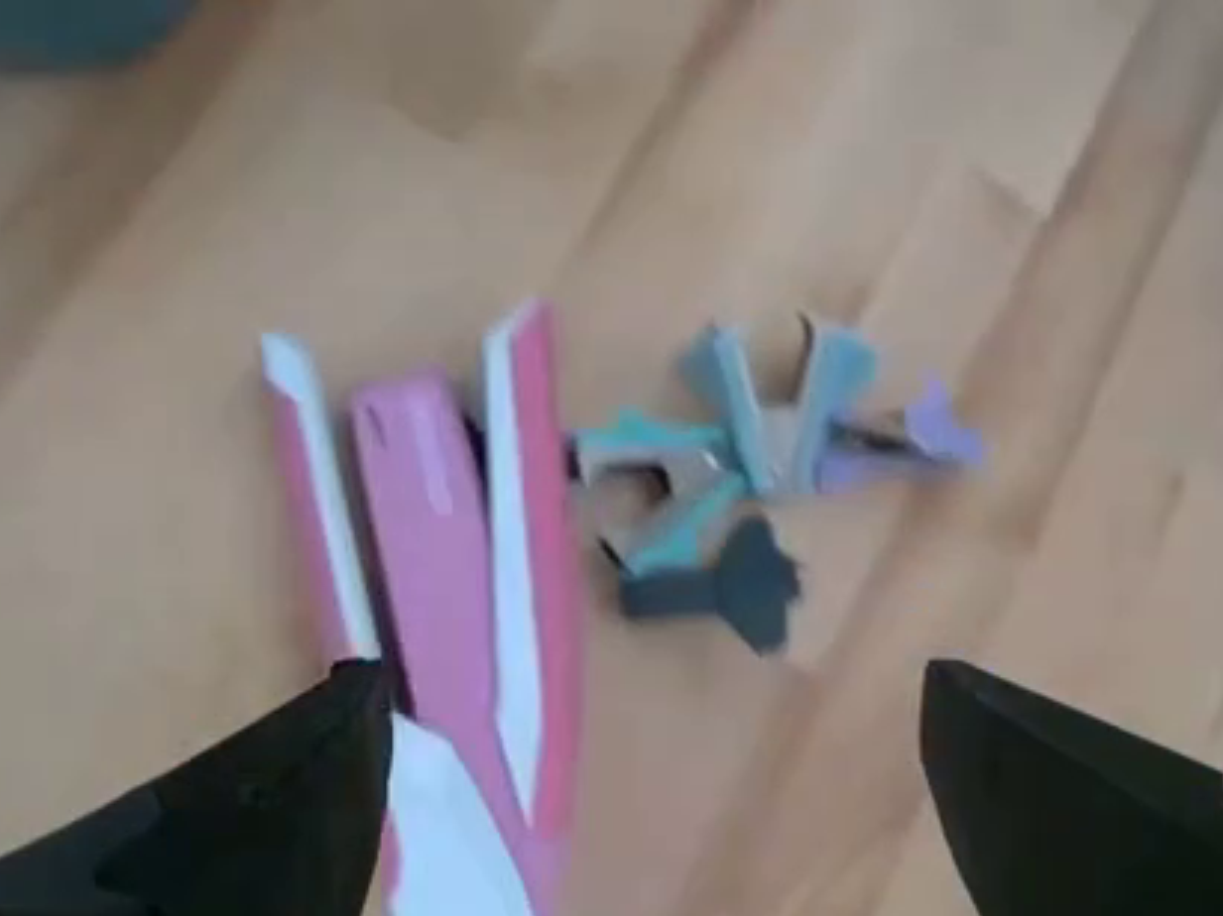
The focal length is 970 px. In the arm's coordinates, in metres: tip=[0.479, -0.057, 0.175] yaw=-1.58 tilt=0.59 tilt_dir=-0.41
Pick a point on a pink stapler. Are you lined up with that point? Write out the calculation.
Pink stapler: pixel (474, 545)
Where the gripper would land: (487, 722)
Offset right in the picture ≈ -0.004 m
Offset up in the picture ≈ 0.044 m
Picture right, in the arm's axes = (cos(yaw), sin(yaw)) = (cos(-1.58), sin(-1.58)) = (-0.009, -1.000)
Picture up, in the arm's axes = (-sin(yaw), cos(yaw)) = (1.000, -0.009)
Move = offset right * picture right + offset up * picture up = -0.004 * (-0.009, -1.000) + 0.044 * (1.000, -0.009) = (0.044, 0.004) m
Target = tip + move = (0.479, -0.057) + (0.044, 0.004) = (0.523, -0.053) m
Length of the move = sqrt(0.044^2 + 0.004^2) = 0.044 m
Lined up (within 0.02 m)? 0.044 >= 0.02, so no
